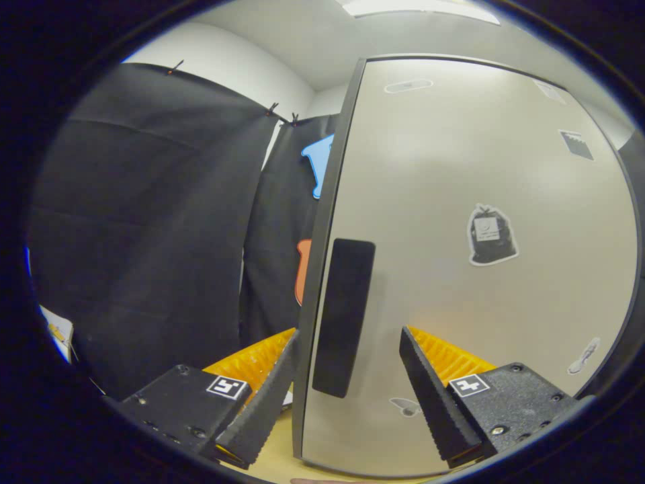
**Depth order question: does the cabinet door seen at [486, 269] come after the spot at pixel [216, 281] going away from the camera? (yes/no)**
No

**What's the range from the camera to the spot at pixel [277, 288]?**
760 mm

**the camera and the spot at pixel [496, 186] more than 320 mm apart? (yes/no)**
No

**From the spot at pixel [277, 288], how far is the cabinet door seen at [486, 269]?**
714 mm

